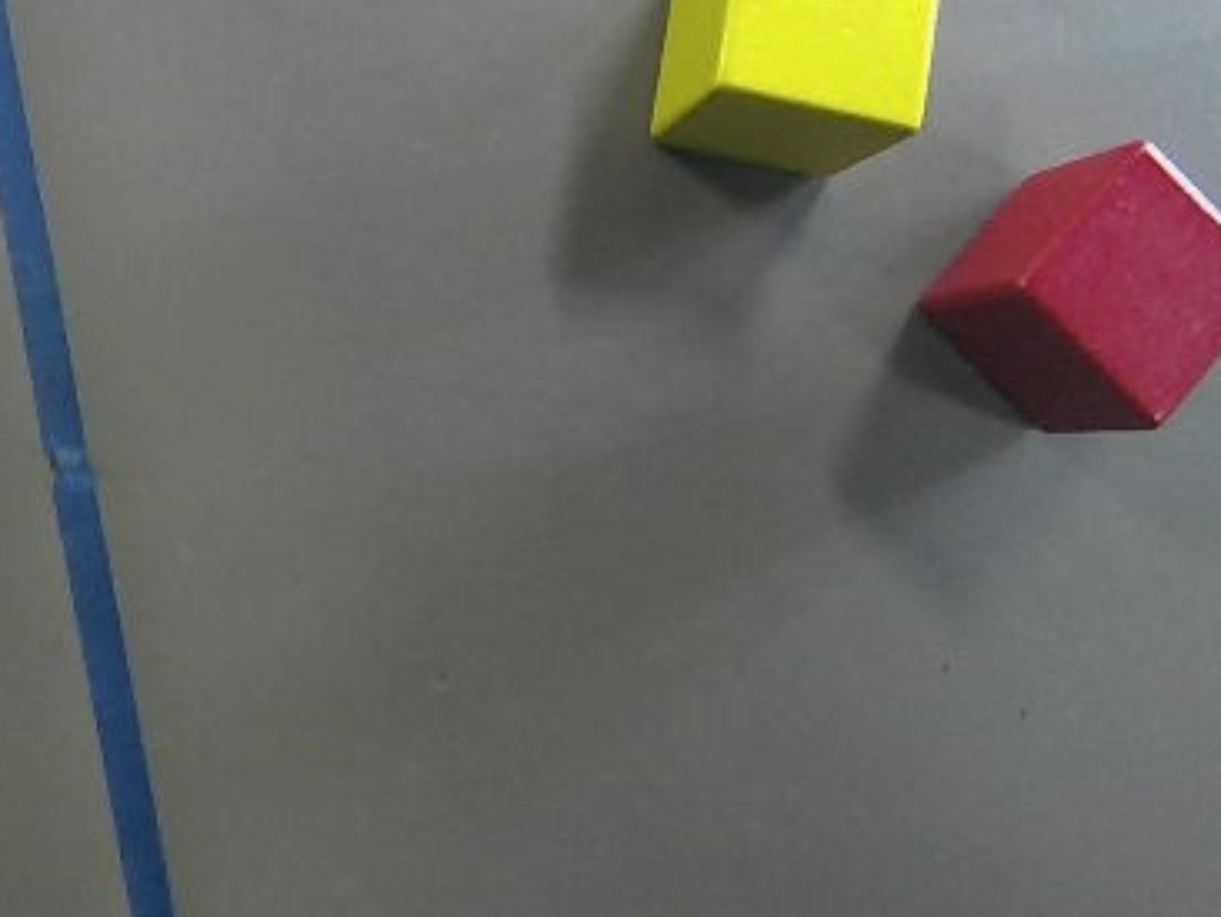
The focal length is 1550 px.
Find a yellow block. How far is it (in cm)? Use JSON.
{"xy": [795, 61], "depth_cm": 34.7}
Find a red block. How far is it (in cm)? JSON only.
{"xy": [1109, 285], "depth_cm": 35.5}
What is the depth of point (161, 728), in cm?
36.3
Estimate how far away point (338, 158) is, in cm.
37.9
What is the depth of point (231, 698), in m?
0.366
